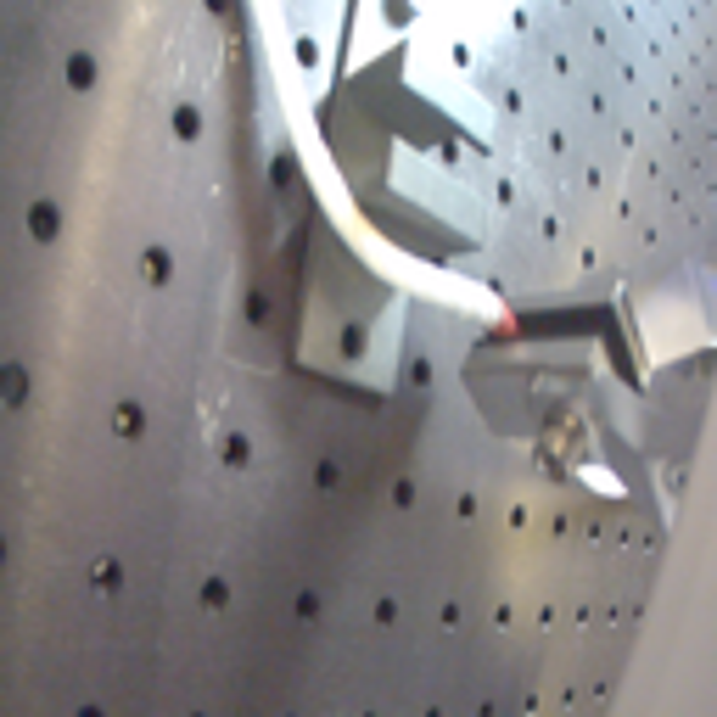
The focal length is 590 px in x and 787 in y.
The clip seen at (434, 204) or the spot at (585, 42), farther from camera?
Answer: the spot at (585, 42)
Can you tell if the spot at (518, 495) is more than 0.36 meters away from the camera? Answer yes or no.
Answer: no
